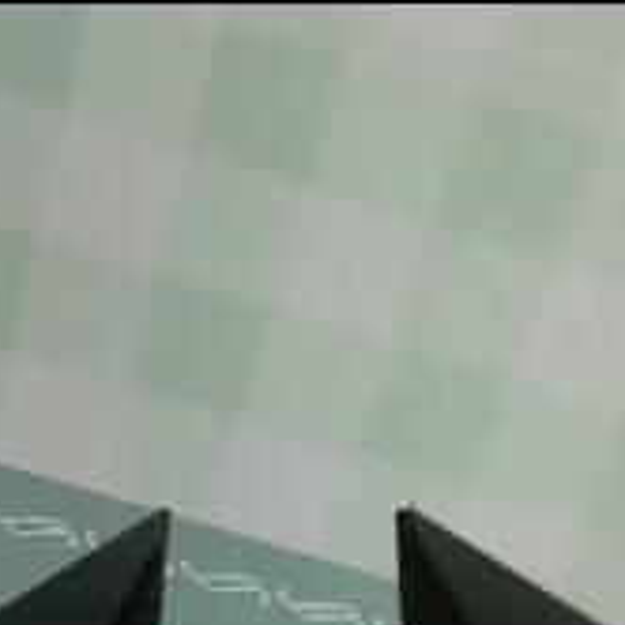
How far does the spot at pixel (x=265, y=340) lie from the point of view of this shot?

28.1cm.

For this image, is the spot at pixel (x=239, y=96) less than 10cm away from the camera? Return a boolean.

False

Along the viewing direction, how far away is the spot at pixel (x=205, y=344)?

28.1cm.

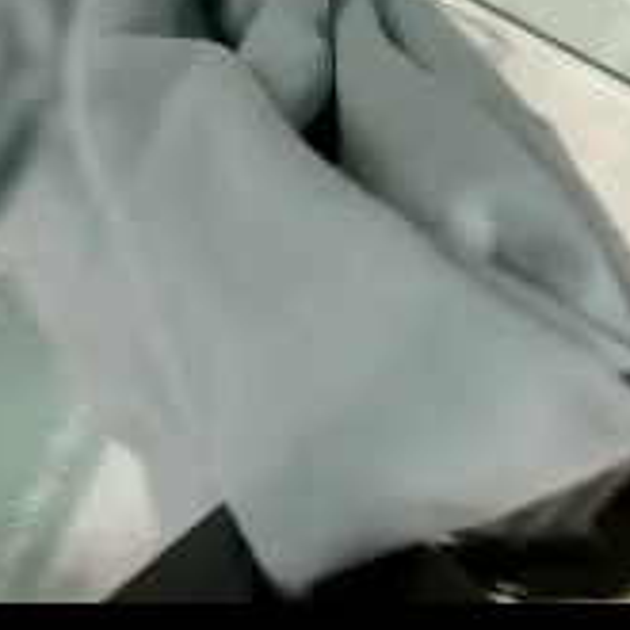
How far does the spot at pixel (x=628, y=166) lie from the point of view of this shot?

37.6cm.

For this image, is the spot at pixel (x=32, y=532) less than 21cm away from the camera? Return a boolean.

False

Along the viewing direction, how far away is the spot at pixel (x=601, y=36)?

35.4cm.

